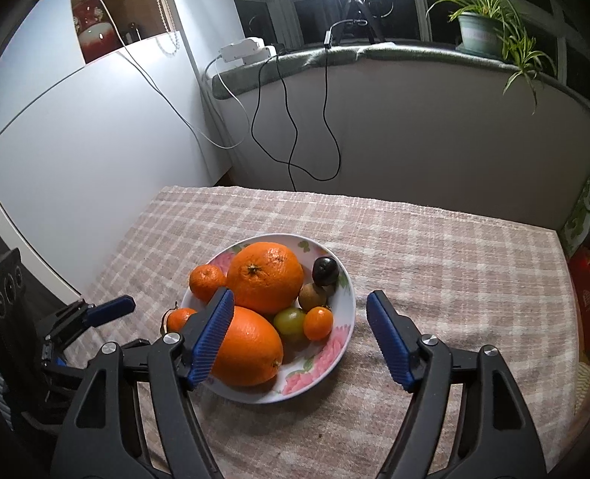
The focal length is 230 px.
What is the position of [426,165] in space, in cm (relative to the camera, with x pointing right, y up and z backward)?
(32.8, 18.2, -49.0)

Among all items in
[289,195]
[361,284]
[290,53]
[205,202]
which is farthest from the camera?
[290,53]

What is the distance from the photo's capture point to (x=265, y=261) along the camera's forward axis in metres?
0.199

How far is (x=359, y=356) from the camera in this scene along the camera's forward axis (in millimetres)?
182

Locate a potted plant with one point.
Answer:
[480, 32]

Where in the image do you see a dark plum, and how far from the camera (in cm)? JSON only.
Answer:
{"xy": [324, 271], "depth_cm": 19.8}

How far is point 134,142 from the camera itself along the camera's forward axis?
421 millimetres

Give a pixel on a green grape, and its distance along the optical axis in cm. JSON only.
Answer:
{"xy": [289, 320], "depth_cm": 18.7}

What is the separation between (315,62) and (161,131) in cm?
41.7

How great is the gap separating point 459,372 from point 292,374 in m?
0.139

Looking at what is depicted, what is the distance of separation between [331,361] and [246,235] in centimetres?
21.3

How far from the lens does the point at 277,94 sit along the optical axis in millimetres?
486

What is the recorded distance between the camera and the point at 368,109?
1.467ft

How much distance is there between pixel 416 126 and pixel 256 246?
18.13 inches

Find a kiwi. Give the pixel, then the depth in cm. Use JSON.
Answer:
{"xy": [313, 295], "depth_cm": 19.7}

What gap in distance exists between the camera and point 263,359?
0.146 m

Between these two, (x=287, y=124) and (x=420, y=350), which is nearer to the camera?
(x=420, y=350)

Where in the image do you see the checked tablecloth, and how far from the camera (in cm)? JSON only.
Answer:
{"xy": [446, 258], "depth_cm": 22.2}

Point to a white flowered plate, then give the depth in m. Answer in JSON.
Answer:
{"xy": [319, 374], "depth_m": 0.154}

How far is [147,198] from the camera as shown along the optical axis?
49.2cm

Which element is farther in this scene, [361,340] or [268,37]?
[268,37]

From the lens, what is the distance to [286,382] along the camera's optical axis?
0.161 metres

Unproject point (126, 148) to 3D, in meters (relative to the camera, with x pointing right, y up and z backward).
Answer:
(-0.398, 0.210, -0.406)
